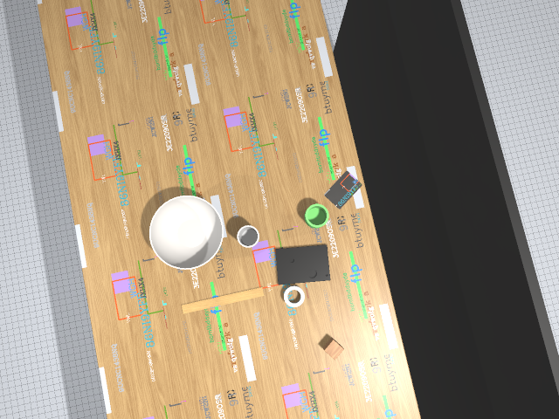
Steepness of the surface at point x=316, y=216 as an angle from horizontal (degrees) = 0
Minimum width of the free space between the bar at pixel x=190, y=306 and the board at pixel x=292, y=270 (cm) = 3.9
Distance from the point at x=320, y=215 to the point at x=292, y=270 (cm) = 15.2
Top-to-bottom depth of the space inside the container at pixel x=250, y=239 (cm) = 5.8
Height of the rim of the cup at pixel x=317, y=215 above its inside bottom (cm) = 3.9
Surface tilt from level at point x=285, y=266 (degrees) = 1
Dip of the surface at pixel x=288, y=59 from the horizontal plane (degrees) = 0
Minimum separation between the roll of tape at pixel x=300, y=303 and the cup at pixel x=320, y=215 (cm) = 14.7
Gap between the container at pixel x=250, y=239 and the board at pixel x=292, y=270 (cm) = 4.5
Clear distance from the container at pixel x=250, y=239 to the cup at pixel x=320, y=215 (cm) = 11.7
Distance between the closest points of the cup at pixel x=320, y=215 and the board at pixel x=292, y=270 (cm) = 4.2
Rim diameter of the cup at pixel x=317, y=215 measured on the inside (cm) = 4.6
